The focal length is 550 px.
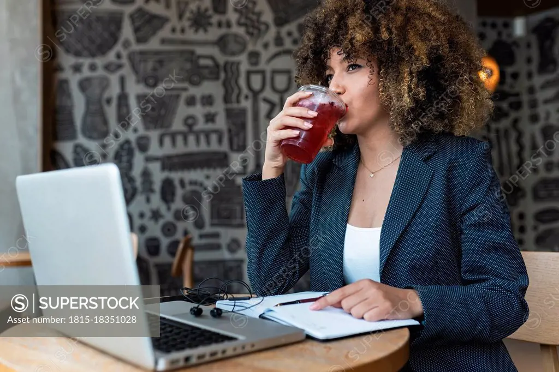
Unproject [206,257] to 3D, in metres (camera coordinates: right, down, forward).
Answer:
(-0.54, 0.53, 4.05)

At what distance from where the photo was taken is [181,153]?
4004 millimetres

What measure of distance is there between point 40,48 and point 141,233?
142cm

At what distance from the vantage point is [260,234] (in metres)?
1.43

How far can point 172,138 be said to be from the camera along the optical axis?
3986 millimetres

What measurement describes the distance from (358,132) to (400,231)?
13.0 inches

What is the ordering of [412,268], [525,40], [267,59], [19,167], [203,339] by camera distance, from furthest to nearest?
[525,40] → [267,59] → [19,167] → [412,268] → [203,339]

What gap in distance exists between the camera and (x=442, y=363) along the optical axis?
3.70 ft

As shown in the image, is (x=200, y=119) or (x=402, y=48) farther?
(x=200, y=119)

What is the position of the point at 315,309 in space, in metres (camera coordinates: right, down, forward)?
(0.07, 0.23, 1.02)

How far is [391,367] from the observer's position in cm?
81

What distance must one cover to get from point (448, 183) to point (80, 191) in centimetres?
91

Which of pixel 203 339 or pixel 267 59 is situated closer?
pixel 203 339

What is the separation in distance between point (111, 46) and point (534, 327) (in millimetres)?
3440

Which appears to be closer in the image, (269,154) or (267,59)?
(269,154)

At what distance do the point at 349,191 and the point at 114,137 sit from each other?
2800 millimetres

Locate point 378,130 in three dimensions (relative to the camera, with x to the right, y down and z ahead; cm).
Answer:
(28, -15, 153)

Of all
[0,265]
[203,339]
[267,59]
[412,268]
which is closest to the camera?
[203,339]

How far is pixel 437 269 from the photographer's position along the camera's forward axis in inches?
50.1

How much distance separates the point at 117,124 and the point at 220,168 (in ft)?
2.62

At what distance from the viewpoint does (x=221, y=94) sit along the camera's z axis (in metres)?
4.07

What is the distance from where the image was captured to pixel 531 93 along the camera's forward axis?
4.95 metres

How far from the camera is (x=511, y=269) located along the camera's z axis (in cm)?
118
